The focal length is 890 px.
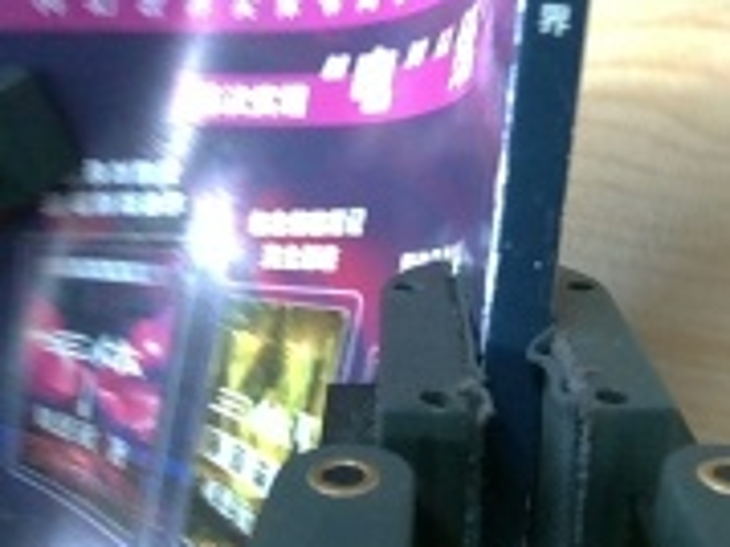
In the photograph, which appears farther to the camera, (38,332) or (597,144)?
(597,144)

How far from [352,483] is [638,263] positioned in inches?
5.72

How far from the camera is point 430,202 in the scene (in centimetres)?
15.7

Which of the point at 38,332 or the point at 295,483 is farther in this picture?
the point at 38,332

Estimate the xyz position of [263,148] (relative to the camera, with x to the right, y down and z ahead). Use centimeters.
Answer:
(-2.0, -2.4, 17.3)

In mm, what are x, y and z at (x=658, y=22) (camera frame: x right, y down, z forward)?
(79, -67, 234)

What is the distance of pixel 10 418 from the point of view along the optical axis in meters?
0.202

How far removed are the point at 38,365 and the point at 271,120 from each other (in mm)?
78

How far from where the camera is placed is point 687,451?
7.2 centimetres

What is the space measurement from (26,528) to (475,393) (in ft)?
0.521

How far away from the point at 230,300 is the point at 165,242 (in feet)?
0.061

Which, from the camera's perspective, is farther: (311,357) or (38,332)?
(38,332)

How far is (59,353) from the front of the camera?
0.645 feet

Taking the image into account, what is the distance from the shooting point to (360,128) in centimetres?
16.4

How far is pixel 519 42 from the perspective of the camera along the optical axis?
0.080 m

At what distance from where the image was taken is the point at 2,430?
0.203m

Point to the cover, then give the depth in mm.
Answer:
(242, 95), 173 mm

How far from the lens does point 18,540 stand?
205mm
